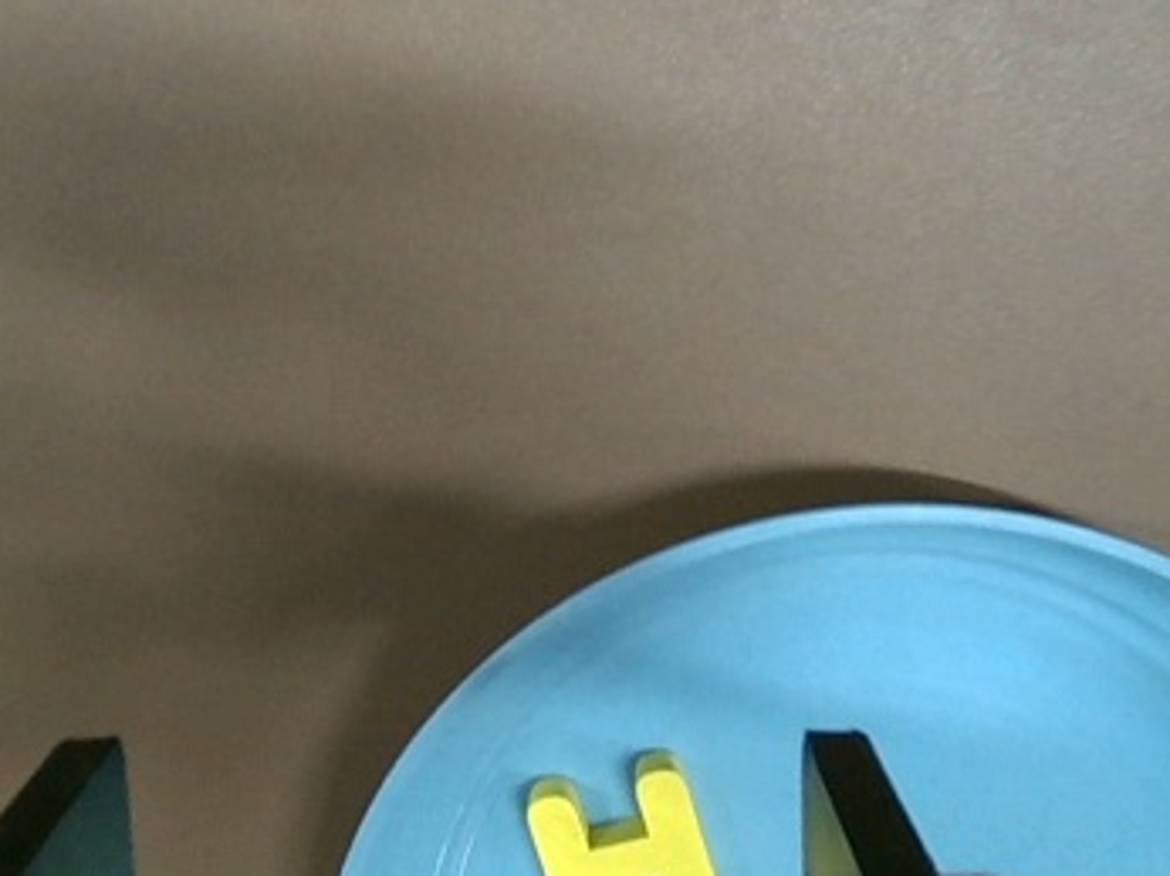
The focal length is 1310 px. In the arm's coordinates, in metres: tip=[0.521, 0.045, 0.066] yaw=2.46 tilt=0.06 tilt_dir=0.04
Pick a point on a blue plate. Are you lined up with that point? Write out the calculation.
Blue plate: pixel (1154, 722)
Where the gripper would land: (505, 567)
Offset right in the picture ≈ 0.115 m
Offset up in the picture ≈ -0.028 m
Picture right, in the arm's axes = (cos(yaw), sin(yaw)) = (cos(2.46), sin(2.46)) = (-0.777, 0.630)
Picture up, in the arm's axes = (-sin(yaw), cos(yaw)) = (-0.630, -0.777)
Move = offset right · picture right + offset up · picture up = 0.115 · (-0.777, 0.630) + (-0.028) · (-0.630, -0.777) = (-0.072, 0.094) m
New position = tip + move = (0.521, 0.045) + (-0.072, 0.094) = (0.449, 0.139) m
Length of the move = √((-0.072)² + 0.094²) = 0.118 m
Lined up (within 0.02 m)? 0.118 ≥ 0.02, so no
